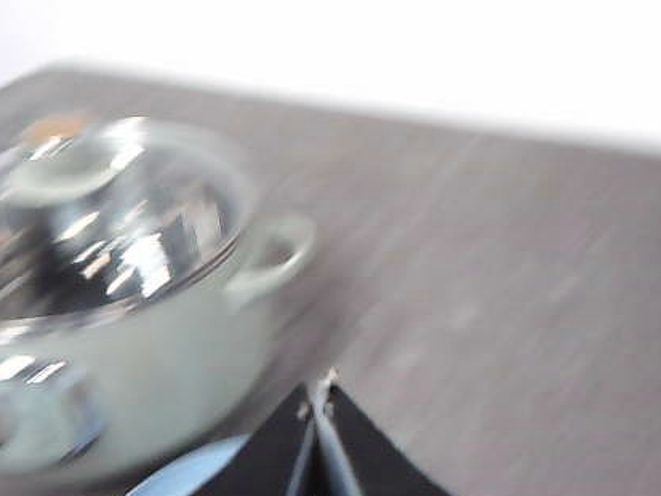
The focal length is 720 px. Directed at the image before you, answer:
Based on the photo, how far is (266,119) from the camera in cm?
87.9

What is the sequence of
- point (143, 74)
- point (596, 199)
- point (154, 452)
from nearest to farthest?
point (154, 452)
point (596, 199)
point (143, 74)

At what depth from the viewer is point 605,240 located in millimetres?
633

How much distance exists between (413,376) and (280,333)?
0.111 metres

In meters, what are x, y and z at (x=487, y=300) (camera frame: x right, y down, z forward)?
(0.125, 0.042, 0.578)

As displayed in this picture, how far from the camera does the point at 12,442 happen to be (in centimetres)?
39.2

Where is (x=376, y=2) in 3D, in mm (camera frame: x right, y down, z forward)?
(52, -274, 814)

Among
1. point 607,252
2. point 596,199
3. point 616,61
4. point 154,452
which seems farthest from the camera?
point 616,61

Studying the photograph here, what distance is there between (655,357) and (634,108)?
33.9 centimetres

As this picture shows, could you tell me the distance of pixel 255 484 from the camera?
0.090m

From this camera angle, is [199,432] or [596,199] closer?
[199,432]

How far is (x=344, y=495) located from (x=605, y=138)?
76.0 cm

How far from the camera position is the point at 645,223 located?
649 mm

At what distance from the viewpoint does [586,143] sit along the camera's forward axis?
30.72 inches

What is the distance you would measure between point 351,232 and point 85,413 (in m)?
0.333

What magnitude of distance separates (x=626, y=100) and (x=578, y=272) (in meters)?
0.253

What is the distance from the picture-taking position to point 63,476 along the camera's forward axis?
414 millimetres

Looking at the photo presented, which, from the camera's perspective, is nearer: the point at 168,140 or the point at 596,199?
the point at 168,140

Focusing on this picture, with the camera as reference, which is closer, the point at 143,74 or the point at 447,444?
the point at 447,444

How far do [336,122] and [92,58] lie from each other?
0.412 meters

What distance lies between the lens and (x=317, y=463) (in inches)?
4.64

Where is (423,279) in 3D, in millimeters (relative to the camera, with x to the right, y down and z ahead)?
(78, 26, 605)

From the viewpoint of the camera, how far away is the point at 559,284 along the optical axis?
0.589 meters
